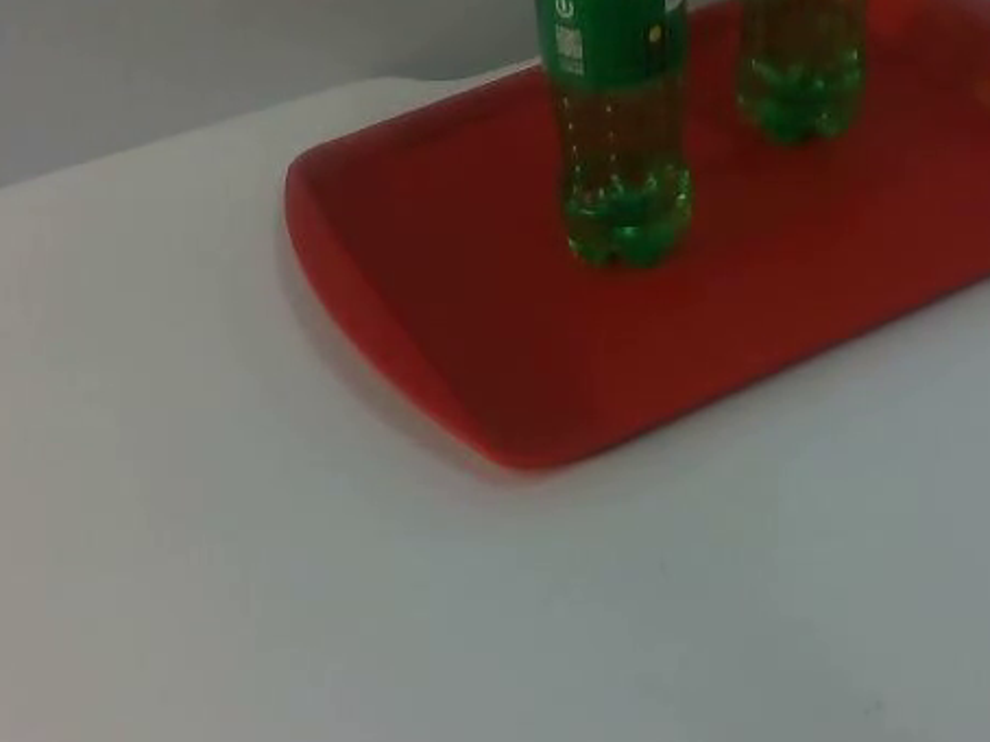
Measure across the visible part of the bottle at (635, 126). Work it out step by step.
Actual size ~ 5.3 cm
Endpoints: (557, 128), (682, 125)
Size in pixels = sqrt((682 - 557)**2 + (128 - 125)**2) = 125 px
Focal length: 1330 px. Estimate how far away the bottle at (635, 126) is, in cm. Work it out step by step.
Distance from the camera = focal length * actual size / size in pixels = 1330 * 5.3 / 125 = 56.4 cm
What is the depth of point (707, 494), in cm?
53.2
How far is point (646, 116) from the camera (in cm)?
55.9
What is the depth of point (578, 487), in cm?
53.8
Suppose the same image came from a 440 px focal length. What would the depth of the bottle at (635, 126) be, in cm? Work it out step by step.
Distance from the camera = focal length * actual size / size in pixels = 440 * 5.3 / 125 = 18.7 cm
